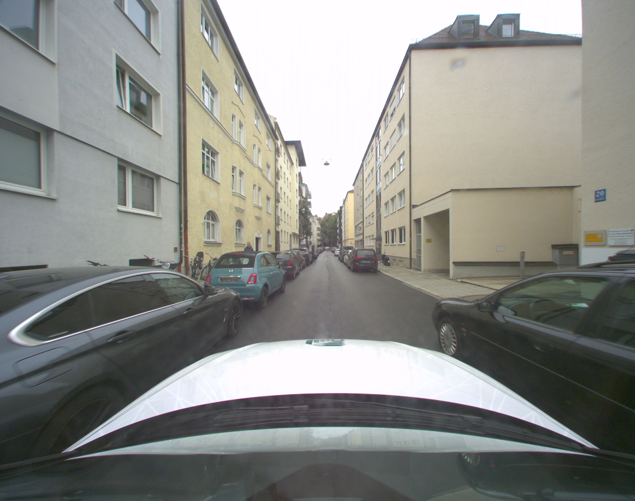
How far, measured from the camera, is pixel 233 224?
1472 centimetres

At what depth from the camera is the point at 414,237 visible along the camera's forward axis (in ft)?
51.2

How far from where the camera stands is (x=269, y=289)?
6.62 m

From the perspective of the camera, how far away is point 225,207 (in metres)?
13.6

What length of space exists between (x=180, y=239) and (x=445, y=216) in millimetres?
13857

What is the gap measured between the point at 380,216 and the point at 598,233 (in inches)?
819

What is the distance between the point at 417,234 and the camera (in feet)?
51.6

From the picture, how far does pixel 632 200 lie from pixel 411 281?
282 inches

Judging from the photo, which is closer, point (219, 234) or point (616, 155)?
point (616, 155)

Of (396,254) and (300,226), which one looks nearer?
(396,254)

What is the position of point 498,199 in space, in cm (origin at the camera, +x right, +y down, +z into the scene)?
(802, -220, 1077)

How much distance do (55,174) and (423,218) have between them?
587 inches

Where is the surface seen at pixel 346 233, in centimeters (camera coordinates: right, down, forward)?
(757, -492, 7331)

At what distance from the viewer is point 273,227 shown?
2594cm

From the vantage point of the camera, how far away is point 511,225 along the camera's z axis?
10.7 meters

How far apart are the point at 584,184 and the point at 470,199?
5.63 metres

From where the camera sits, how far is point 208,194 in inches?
459

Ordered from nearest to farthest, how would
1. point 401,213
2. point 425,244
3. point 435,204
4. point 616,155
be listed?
point 616,155 < point 435,204 < point 425,244 < point 401,213

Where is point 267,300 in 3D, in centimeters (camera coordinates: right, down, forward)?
(-148, 138, 646)

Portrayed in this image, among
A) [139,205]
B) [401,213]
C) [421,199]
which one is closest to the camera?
[139,205]

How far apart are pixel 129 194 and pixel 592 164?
39.0 feet

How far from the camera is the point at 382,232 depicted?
964 inches

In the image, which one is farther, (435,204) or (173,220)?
(435,204)
